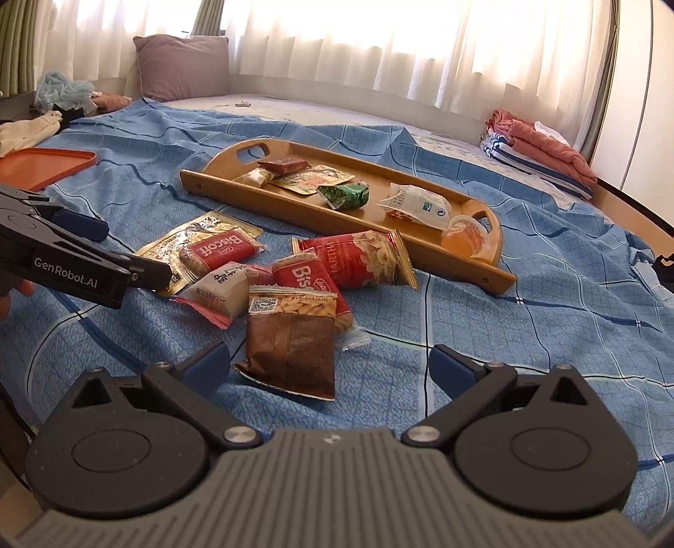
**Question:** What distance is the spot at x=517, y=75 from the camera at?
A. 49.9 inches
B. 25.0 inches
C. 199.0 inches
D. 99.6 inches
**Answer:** A. 49.9 inches

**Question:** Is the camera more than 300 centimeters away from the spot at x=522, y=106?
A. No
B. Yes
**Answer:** A. No

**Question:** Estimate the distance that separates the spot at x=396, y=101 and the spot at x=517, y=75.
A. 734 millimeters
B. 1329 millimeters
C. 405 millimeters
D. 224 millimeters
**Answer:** A. 734 millimeters

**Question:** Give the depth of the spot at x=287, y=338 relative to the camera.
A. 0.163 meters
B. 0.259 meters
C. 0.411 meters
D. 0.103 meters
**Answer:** A. 0.163 meters

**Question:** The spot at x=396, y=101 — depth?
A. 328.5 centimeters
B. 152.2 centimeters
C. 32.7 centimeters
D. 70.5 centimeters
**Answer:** B. 152.2 centimeters

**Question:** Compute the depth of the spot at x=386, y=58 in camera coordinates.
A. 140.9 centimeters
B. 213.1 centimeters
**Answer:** A. 140.9 centimeters

